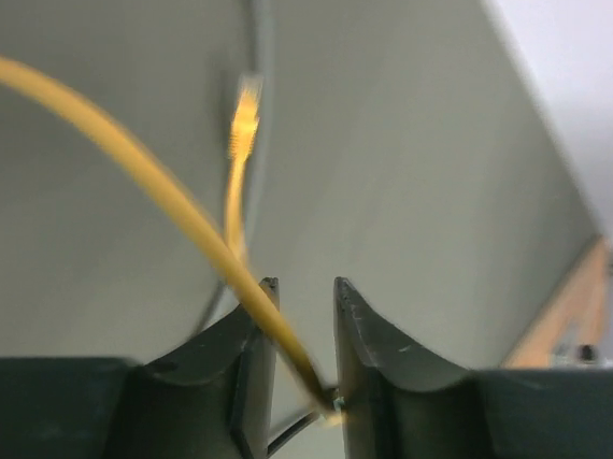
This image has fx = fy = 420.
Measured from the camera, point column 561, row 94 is 19.8 in away.
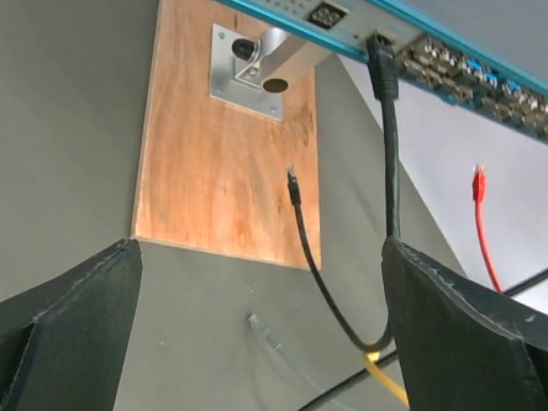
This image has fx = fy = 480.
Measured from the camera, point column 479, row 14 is 10.3 in away.
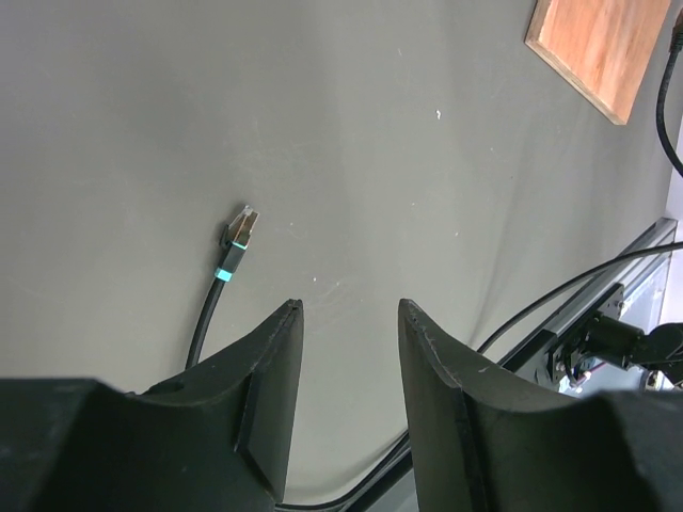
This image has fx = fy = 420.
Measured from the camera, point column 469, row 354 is 3.7 in away.
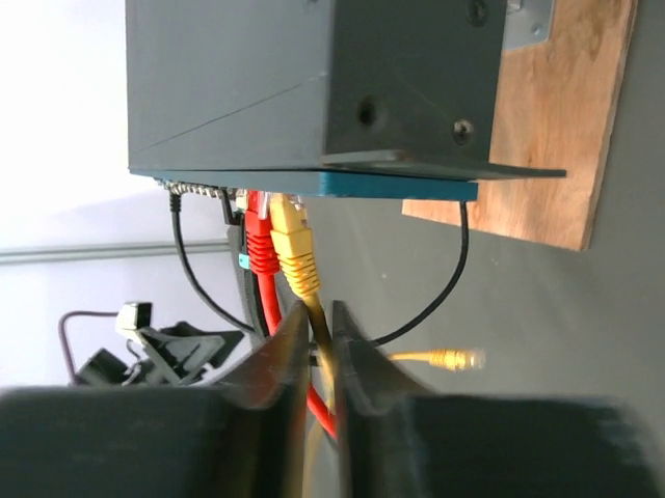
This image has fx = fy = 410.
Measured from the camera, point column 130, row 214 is 37.9 in away.
